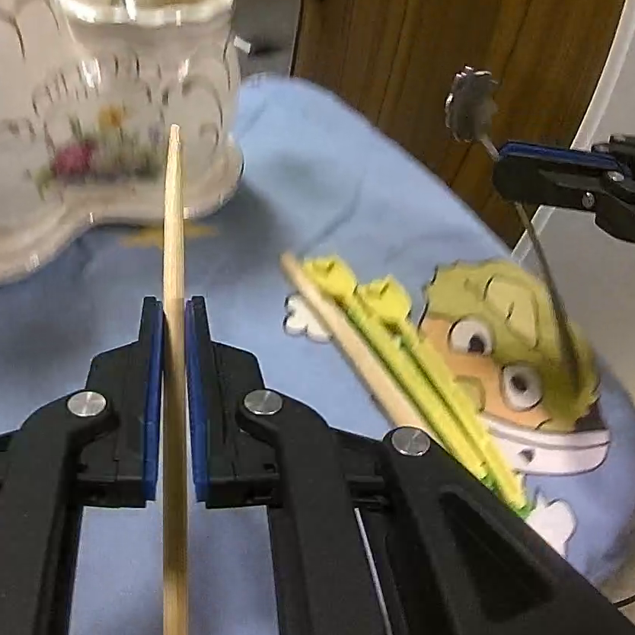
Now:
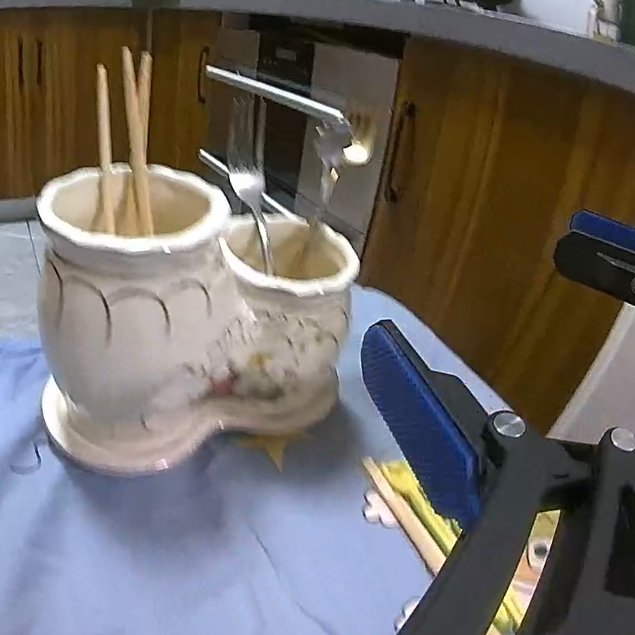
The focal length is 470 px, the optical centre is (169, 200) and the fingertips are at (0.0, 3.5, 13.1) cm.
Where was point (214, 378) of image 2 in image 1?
[53, 142]
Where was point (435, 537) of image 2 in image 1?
[377, 352]
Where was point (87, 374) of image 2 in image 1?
out of view
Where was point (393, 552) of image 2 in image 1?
[319, 367]
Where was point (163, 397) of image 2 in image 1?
out of view
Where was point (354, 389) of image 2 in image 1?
[269, 176]
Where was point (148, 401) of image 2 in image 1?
out of view
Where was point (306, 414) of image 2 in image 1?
[199, 198]
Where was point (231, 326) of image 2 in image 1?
[65, 73]
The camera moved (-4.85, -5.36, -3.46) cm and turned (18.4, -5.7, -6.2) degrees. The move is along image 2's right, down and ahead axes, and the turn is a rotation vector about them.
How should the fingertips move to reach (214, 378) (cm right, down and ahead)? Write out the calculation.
Same point in image 1: (53, 142)
Lens distortion: small
Corrected for the turn = (53, 142) rotated by (-18.4, 5.7, 6.2) degrees = (100, 284)
Shift in x = 100 − 214 = -114 px
Pixels from centre = 100 − 169 = -69 px
Depth = (focal length × move right − pixels from centre × move ahead) / shift = (470 × (-4.85) − (-69) × (-3.46)) / (-114) = (-2279.5 − 238.74) / (-114) = -2518.24 / (-114) = 22.1 cm
Right of the camera ≈ 2.2 cm
Down from the camera ≈ 8.8 cm
Offset = (right, down, depth) − fingertips = (2.2, 8.8, 22.1) − (0.0, 3.5, 13.1) = (2.2, 5.3, 9.0) cm
Would the fingertips close on that exact spot? no
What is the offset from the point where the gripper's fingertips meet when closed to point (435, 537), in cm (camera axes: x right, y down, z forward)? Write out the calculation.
Same point in image 1: (377, 352)
Lens distortion: too large to triangulate
Estimated depth ≈ 17.8 cm
Right of the camera ≈ 14.7 cm
Down from the camera ≈ 18.7 cm
Offset = (right, down, depth) − fingertips = (14.7, 18.7, 17.8) − (0.0, 3.5, 13.1) = (14.7, 15.2, 4.7) cm
Would the fingertips close on that exact spot? no
